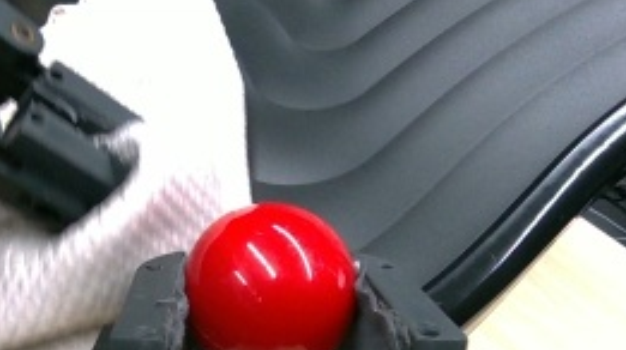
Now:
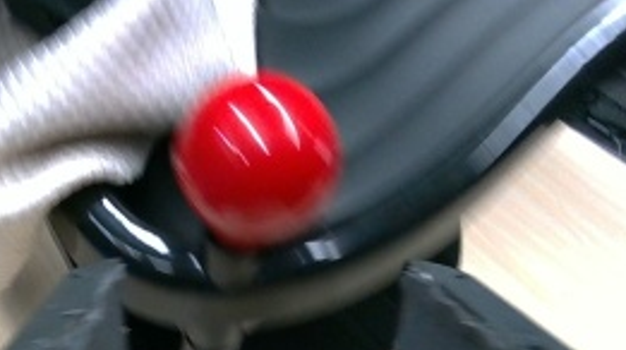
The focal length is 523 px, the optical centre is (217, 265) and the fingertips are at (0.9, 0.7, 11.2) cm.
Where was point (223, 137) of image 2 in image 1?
[231, 271]
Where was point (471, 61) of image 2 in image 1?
[471, 171]
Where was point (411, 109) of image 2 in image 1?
[415, 209]
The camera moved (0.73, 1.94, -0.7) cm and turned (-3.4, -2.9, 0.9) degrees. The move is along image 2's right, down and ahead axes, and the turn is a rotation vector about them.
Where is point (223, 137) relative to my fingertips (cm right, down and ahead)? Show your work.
Same point in image 1: (231, 271)
Lens distortion: small
Corrected for the turn = (231, 271) rotated by (3.4, 2.9, -0.9) degrees = (257, 239)
Disparity in y = 239 - 137 = 102 px
Pixels from centre = 239 - 265 = -26 px
Depth = (focal length × move down - pixels from centre × move ahead) / disparity = (523 × 1.94 - (-26) × (-0.7)) / 102 = (1014.62 - 18.2) / 102 = 996.42 / 102 = 9.8 cm
Right of the camera = (x - centre x) × depth / focal length = (223 - 217) × 9.8 / 523 = 0.1 cm
Down from the camera = (y - centre y) × depth / focal length = (137 - 265) × 9.8 / 523 = -2.4 cm
From the fingertips = (right, down, depth) - fingertips = (0.1, -2.4, 9.8) - (0.9, 0.7, 11.2) = (-0.8, -3.1, -1.4) cm
Is that point where the fingertips would close? no
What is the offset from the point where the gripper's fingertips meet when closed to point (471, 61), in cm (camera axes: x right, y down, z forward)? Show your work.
Same point in image 1: (471, 171)
Lens distortion: small
Corrected for the turn = (471, 171) rotated by (3.4, 2.9, -0.9) degrees = (506, 131)
Disparity in y = 131 - 61 = 70 px
Pixels from centre = 131 - 265 = -134 px
Depth = (focal length × move down - pixels from centre × move ahead) / disparity = (523 × 1.94 - (-134) × (-0.7)) / 70 = (1014.62 - 93.8) / 70 = 920.82 / 70 = 13.2 cm
Right of the camera = (x - centre x) × depth / focal length = (471 - 217) × 13.2 / 523 = 6.4 cm
Down from the camera = (y - centre y) × depth / focal length = (61 - 265) × 13.2 / 523 = -5.1 cm
From the fingertips = (right, down, depth) - fingertips = (6.4, -5.1, 13.2) - (0.9, 0.7, 11.2) = (5.5, -5.8, 2.0) cm
Is that point where the fingertips would close? no
